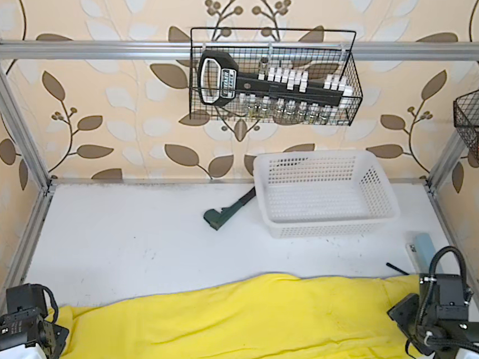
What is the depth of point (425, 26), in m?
0.91
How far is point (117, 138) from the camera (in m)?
1.16
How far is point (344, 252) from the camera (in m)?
1.07
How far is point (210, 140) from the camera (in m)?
1.16
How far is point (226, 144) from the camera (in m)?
1.16
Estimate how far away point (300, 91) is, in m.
0.84
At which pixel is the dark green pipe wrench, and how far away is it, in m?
(215, 218), 1.128 m
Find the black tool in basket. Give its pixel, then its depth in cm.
(221, 81), 86.6 cm
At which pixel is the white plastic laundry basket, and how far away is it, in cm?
(322, 193), 120.7 cm
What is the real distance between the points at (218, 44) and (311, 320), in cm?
66.6
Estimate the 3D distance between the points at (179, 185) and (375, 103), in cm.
57.9
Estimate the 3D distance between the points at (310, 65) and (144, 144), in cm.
48.7
